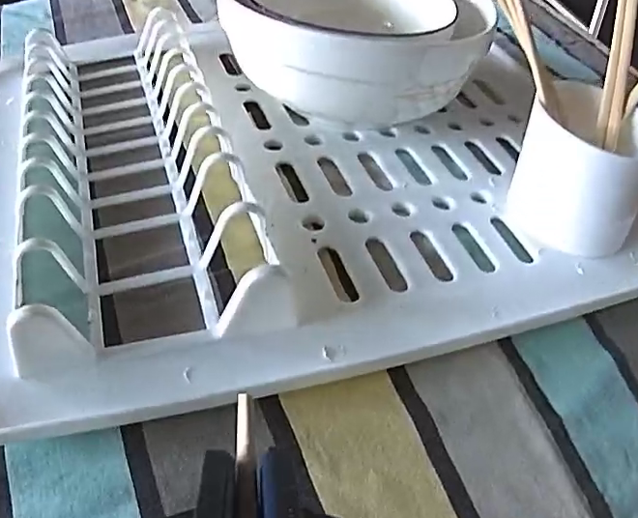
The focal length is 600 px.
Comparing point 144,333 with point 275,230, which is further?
point 275,230

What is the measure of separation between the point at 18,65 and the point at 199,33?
0.423 ft

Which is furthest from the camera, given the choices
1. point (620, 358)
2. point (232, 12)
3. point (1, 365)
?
point (232, 12)

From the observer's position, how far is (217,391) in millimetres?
200

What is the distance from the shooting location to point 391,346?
22.2 cm

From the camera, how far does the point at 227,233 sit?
23.9cm

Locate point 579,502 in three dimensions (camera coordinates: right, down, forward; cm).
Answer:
(10.1, 8.8, 19.6)

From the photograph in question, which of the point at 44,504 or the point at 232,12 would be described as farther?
the point at 232,12

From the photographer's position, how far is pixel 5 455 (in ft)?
0.59

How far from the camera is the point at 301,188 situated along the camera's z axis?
0.29 meters

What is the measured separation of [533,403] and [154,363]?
149 millimetres

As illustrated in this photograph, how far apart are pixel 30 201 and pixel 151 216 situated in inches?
2.32

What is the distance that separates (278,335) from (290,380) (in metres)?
0.02

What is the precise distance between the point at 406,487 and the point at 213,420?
0.239ft

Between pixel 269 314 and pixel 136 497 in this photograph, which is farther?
pixel 269 314

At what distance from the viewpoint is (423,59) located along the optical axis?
0.27 m

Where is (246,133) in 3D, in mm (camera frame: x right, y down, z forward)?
(-39, -69, 318)

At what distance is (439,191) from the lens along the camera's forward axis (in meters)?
0.30

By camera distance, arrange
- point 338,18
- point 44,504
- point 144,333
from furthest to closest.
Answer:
point 338,18, point 144,333, point 44,504

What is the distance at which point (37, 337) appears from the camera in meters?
0.18

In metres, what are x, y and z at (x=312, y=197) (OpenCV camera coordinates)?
(-0.003, -0.030, 0.287)

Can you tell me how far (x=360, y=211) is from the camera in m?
0.28

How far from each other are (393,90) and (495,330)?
12.3 cm
